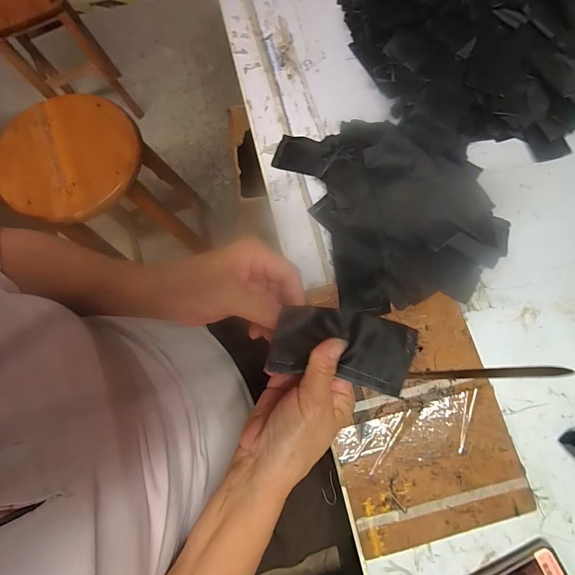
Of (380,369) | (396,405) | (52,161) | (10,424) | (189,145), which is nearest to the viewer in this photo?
(10,424)

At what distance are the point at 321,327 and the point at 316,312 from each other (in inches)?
0.54

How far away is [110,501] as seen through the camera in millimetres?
206

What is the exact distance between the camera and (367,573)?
0.316m

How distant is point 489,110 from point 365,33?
19.4 centimetres

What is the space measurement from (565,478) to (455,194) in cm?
33.0

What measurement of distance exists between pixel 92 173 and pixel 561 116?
77.1 cm

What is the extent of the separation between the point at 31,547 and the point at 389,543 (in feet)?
0.953

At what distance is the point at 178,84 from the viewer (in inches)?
57.57

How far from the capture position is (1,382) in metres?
0.192

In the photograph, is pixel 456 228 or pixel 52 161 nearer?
pixel 456 228

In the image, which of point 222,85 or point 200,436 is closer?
point 200,436

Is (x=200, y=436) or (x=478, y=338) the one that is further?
(x=478, y=338)

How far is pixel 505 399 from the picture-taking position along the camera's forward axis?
0.339m

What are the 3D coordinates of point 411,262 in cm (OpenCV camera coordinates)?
(14.7, -2.9, 36.7)

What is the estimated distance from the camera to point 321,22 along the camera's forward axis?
493 millimetres

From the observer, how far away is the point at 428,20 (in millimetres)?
376

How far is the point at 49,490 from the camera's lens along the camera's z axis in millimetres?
183

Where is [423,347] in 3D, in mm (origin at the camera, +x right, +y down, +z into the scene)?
(152, 66, 349)

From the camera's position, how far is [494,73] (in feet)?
1.224

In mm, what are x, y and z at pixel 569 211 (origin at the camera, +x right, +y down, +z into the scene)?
(361, -97, 383)

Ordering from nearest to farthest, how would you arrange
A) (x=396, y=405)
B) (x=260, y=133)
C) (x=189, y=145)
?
(x=396, y=405) < (x=260, y=133) < (x=189, y=145)

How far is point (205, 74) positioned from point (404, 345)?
5.266 feet
